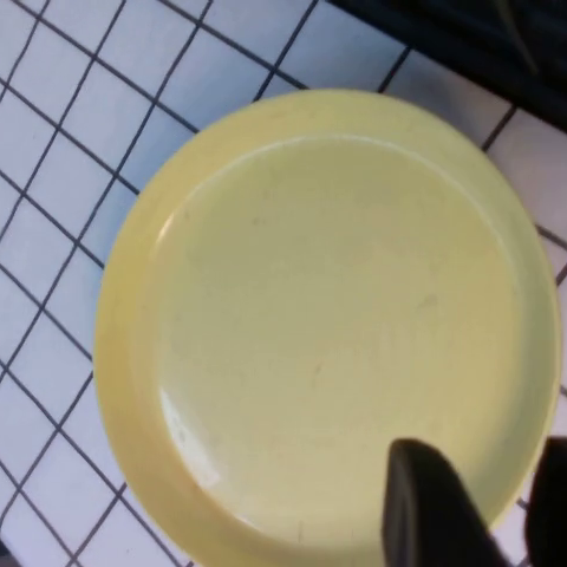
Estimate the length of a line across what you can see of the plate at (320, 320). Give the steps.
Real size ≈ 20.1 cm
Edges: (96, 328), (560, 328)
Size in pixels = 560 - 96 = 464 px
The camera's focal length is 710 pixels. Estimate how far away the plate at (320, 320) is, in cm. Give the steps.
Depth = focal length × real size / size in pixels = 710 × 20.1 / 464 = 30.8 cm
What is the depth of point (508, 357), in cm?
27.0
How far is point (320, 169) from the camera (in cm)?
30.8
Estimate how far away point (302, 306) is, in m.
0.311
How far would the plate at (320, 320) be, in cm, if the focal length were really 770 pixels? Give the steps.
Depth = focal length × real size / size in pixels = 770 × 20.1 / 464 = 33.4 cm
